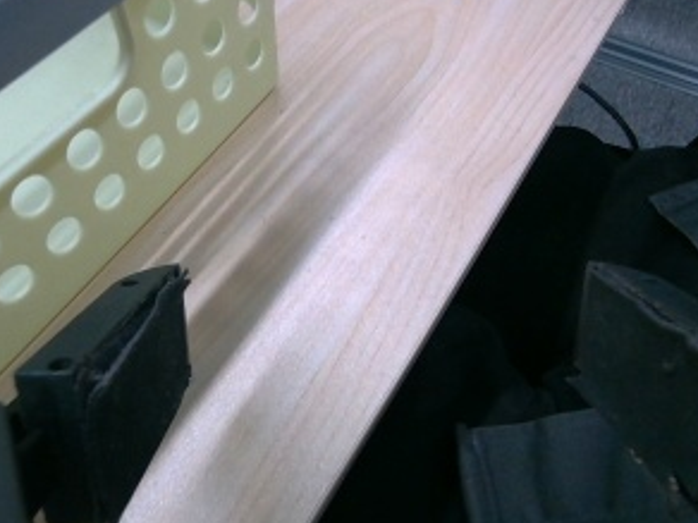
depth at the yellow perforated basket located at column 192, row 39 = 12 centimetres
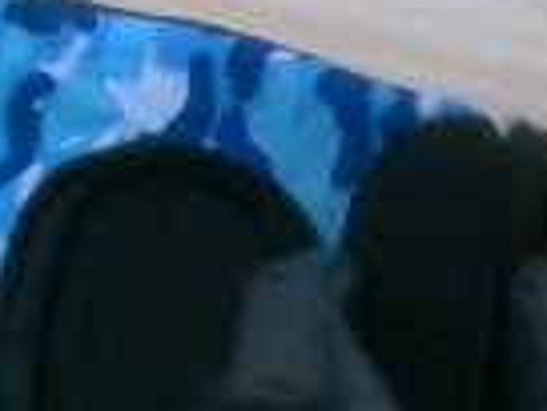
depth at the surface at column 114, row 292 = 10 centimetres
